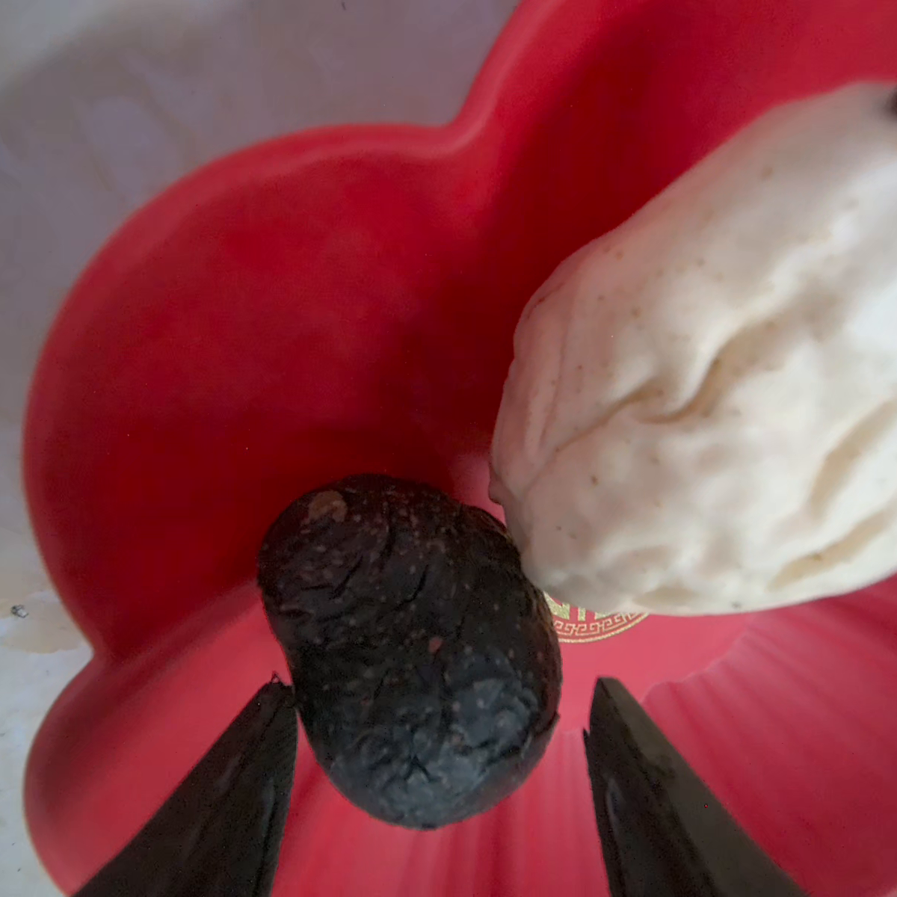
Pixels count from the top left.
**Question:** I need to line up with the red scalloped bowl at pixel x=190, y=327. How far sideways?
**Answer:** 0.03 metres left.

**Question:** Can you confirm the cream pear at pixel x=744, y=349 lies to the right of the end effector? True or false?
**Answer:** True.

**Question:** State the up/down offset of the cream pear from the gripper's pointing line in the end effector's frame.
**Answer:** 0.07 metres up.

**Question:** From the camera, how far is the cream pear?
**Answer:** Approx. 0.06 metres.

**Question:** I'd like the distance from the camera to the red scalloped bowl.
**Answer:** Approx. 0.07 metres.

